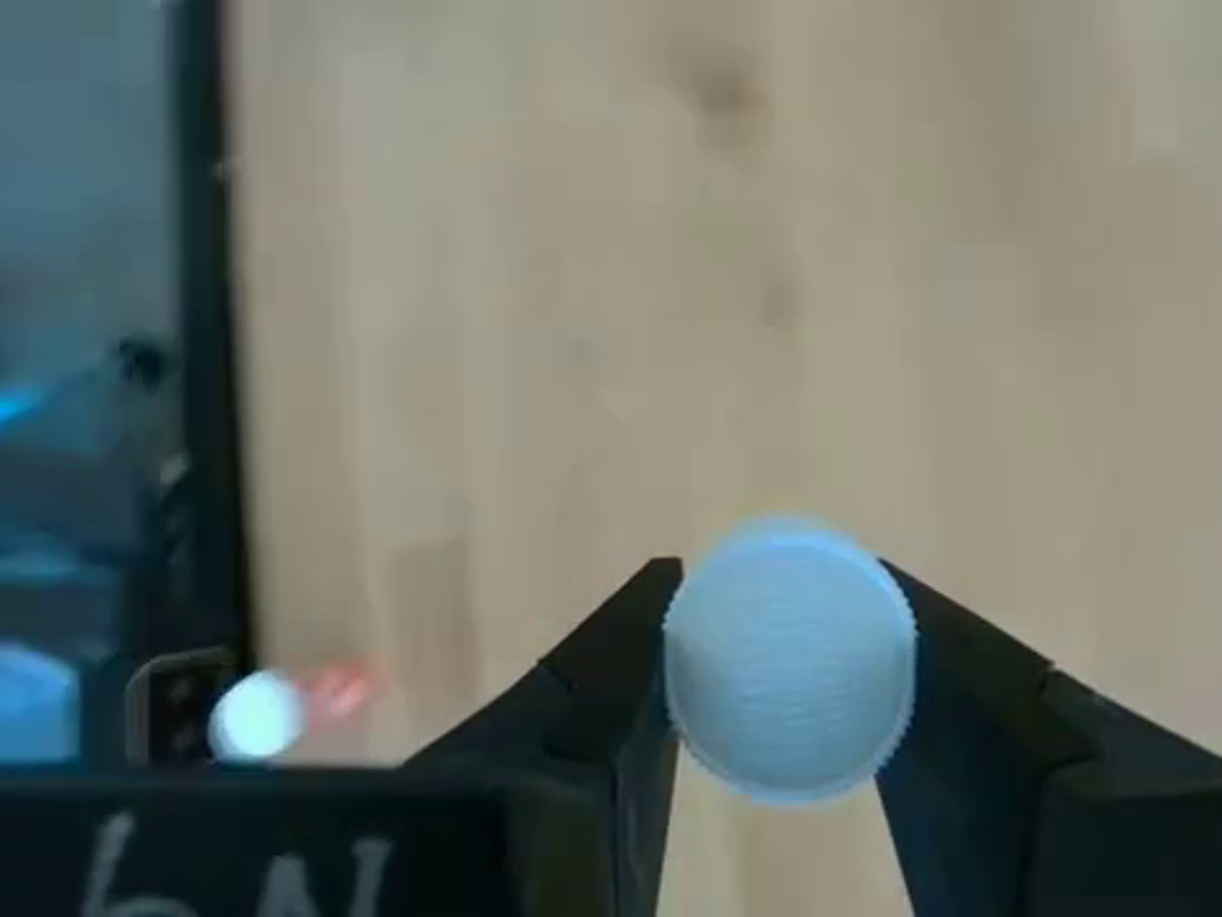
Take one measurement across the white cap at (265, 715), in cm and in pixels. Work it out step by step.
Real span ≈ 3.0 cm
Edges: (212, 715), (304, 715)
Span in the image = 304 - 212 = 92 px
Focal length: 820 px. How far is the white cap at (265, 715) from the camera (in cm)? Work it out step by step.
Depth = focal length × real span / span in the image = 820 × 3.0 / 92 = 26.7 cm
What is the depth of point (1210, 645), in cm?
29.9
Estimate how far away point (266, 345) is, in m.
0.355
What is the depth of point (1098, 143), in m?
0.322
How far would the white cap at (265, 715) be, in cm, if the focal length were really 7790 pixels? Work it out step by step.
Depth = focal length × real span / span in the image = 7790 × 3.0 / 92 = 254.0 cm
